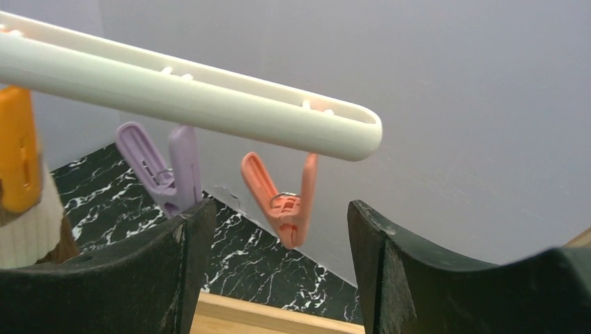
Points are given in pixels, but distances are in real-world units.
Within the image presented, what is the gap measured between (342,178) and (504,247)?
0.815 feet

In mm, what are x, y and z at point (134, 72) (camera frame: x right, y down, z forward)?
(-53, -32, 98)

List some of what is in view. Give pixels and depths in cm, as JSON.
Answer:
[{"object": "pink clip", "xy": [286, 202], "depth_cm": 14.6}]

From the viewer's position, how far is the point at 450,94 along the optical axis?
1.199 ft

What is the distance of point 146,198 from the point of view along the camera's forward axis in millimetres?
644

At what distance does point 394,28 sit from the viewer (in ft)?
1.193

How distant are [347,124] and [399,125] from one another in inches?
12.85

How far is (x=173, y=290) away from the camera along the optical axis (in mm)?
96

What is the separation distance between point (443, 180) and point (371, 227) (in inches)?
14.20

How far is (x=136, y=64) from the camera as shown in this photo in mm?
108

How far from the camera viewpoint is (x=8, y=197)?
125 millimetres

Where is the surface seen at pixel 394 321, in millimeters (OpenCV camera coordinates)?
(27, 42, 82)

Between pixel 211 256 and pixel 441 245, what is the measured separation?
405 millimetres

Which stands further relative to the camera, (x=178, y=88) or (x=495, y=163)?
(x=495, y=163)

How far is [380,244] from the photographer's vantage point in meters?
0.093

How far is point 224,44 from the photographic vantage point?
494 mm

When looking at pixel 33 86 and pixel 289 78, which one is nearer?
pixel 33 86

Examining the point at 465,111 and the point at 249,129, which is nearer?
the point at 249,129
